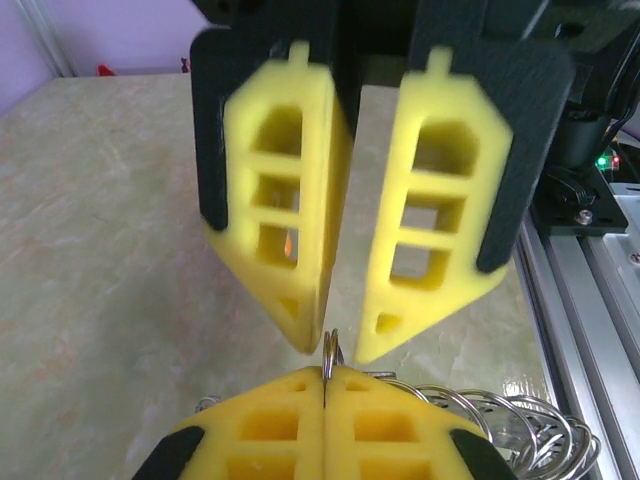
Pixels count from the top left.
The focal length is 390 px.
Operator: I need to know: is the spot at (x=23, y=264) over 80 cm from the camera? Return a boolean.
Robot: False
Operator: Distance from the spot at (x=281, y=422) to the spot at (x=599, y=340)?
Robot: Approximately 28.1 cm
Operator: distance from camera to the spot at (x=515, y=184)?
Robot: Approximately 6.9 cm
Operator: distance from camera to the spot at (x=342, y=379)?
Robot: Approximately 8.2 cm
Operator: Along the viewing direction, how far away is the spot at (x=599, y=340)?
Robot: Approximately 26.7 cm
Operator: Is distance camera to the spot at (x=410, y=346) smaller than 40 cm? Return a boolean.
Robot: True
